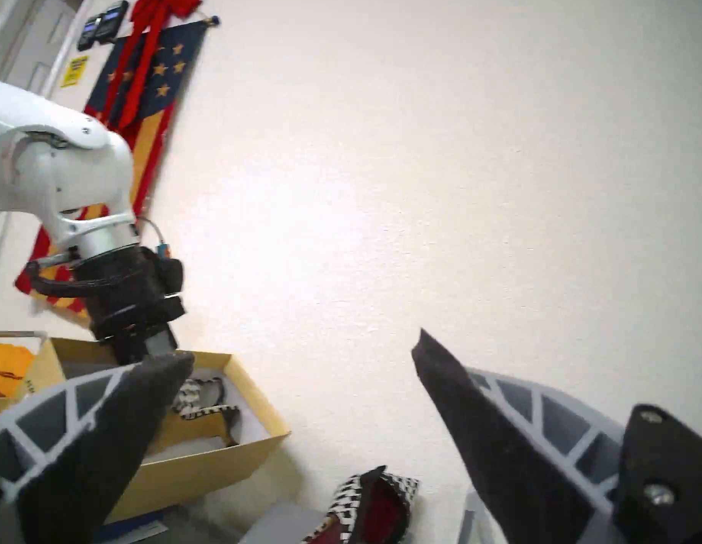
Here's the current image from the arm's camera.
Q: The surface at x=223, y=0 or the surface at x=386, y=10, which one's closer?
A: the surface at x=386, y=10
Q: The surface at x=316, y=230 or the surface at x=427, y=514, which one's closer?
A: the surface at x=427, y=514
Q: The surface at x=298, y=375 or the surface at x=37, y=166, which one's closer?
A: the surface at x=37, y=166
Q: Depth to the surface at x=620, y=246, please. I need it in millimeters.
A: approx. 484 millimeters
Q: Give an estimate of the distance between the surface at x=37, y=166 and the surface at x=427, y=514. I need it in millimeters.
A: approx. 602 millimeters
